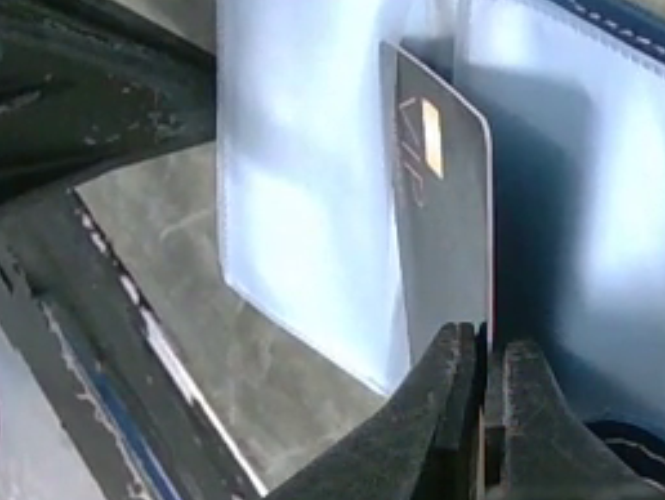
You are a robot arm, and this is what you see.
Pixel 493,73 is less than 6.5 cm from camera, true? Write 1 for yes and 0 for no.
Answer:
0
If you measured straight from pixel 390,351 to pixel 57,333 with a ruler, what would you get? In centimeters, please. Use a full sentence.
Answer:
The estimated distance from pixel 57,333 to pixel 390,351 is 22.4 cm.
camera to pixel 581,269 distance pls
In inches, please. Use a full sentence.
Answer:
Pixel 581,269 sits 5.5 in from the camera.
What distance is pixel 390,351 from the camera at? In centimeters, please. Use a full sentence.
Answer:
The depth of pixel 390,351 is 20.0 cm.
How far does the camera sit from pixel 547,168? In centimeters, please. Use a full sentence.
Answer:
From the lens, pixel 547,168 is about 14.2 cm away.
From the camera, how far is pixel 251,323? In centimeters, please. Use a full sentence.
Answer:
The distance from the camera to pixel 251,323 is 27.3 cm.
